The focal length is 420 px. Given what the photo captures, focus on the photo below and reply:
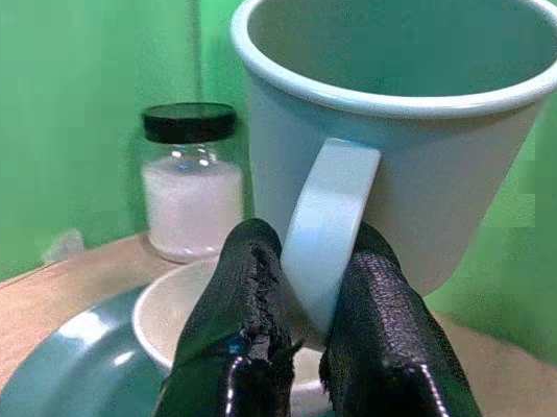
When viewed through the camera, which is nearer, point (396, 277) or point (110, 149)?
point (396, 277)

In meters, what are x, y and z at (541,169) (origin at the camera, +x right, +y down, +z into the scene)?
(0.173, -0.026, 0.281)

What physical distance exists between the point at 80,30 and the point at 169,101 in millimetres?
114

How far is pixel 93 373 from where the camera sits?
0.278 metres

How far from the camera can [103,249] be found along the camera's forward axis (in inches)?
18.42

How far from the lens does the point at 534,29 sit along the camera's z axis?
0.361 feet

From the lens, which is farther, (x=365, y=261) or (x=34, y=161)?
(x=34, y=161)

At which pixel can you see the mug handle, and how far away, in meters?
[317, 235], 0.073 meters

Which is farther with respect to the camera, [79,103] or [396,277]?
[79,103]

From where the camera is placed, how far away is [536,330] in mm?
313

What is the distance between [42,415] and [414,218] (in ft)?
0.819

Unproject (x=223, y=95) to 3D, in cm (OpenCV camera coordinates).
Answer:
(-6.3, -12.9, 48.0)

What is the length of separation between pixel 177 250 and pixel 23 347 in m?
0.162

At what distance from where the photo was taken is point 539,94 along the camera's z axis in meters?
0.083

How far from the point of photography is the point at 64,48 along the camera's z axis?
403 mm

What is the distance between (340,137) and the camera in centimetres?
8.5

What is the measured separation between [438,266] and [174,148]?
0.326 m

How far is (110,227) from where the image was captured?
0.472 m
